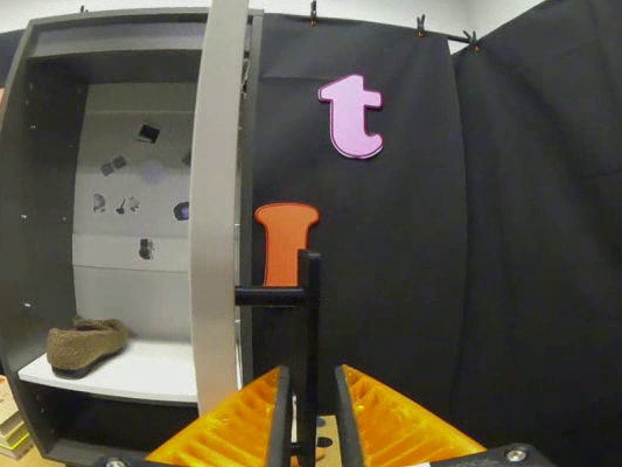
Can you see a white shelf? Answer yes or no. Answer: yes
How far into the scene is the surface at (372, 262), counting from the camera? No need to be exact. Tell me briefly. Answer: Maybe 952 millimeters.
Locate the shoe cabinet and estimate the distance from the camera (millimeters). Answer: (21, 244), 449 millimeters
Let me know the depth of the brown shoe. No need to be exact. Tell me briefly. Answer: Estimated at 443 millimeters.
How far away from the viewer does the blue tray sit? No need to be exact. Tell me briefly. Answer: I can't see the blue tray here.
